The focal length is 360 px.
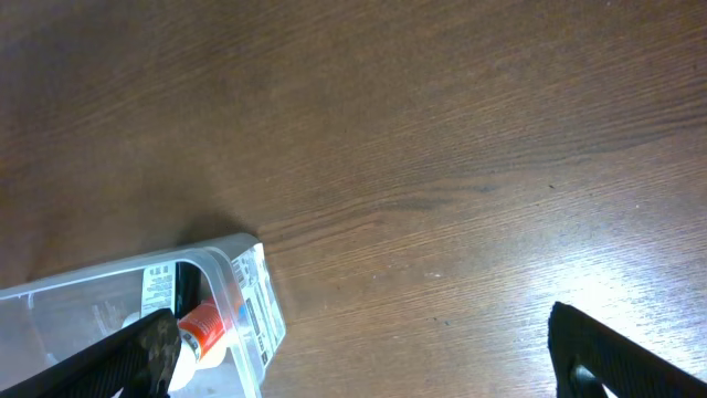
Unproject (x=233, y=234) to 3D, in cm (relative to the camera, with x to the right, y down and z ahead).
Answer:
(-10.9, 3.5, 33.6)

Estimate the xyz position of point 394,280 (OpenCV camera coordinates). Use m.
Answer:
(0.040, 0.074, 0.323)

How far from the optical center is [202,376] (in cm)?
37.2

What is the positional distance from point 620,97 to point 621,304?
168 millimetres

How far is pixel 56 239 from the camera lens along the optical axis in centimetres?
37.7

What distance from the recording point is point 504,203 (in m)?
0.297

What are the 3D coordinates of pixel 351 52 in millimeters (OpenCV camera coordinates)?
(1, -121, 300)

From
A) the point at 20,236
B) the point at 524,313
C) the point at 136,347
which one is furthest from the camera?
the point at 20,236

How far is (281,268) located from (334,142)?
128 millimetres

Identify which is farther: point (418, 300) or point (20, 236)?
point (20, 236)

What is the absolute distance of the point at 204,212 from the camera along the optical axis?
0.343 meters

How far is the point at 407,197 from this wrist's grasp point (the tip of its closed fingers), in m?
0.223

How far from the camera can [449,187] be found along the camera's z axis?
0.993ft

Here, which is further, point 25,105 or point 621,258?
point 25,105

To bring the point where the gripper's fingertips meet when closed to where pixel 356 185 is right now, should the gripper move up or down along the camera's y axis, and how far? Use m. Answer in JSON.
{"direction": "up", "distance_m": 0.046}

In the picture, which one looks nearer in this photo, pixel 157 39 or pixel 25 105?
pixel 157 39

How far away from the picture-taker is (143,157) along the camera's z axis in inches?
13.60

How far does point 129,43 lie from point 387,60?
240 millimetres

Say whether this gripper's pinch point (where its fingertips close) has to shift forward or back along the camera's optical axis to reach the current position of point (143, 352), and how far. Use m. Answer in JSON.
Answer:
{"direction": "back", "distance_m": 0.022}

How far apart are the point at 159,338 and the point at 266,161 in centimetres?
25.8

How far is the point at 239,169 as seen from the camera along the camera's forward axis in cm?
33.1

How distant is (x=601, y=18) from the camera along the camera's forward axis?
0.874 feet

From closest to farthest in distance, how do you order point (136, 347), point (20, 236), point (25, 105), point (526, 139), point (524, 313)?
point (136, 347) → point (526, 139) → point (524, 313) → point (25, 105) → point (20, 236)

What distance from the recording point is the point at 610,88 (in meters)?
0.272

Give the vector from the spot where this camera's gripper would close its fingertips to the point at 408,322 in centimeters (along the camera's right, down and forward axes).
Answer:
(5.3, 7.9, 23.2)

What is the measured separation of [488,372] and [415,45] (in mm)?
291

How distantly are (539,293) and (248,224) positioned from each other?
26.6 centimetres
